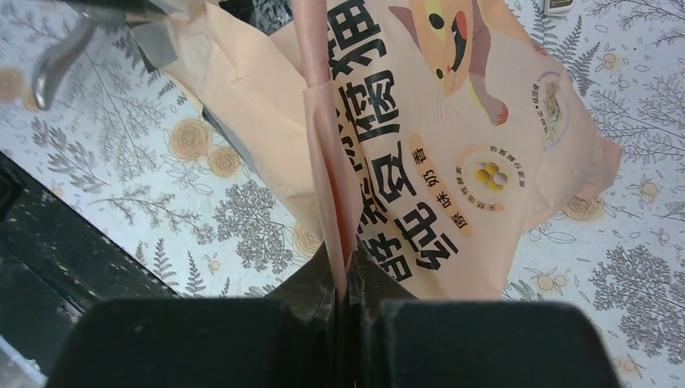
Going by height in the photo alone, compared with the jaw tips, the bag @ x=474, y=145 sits higher.
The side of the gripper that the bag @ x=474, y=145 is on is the right.
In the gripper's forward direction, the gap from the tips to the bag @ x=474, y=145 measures 53 millimetres.
